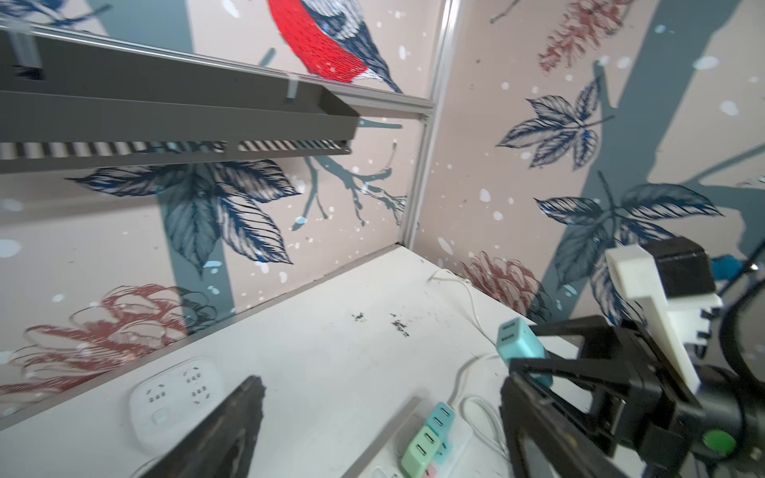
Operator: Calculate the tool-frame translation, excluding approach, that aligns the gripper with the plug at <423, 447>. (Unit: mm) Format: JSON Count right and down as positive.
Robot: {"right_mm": 53, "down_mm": 266}
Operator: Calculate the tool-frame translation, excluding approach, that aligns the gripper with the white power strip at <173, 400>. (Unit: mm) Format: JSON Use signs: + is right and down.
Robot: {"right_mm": -277, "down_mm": 264}
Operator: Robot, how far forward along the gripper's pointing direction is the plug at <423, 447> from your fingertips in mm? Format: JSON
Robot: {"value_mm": 116}
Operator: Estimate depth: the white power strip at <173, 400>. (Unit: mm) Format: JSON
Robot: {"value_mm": 363}
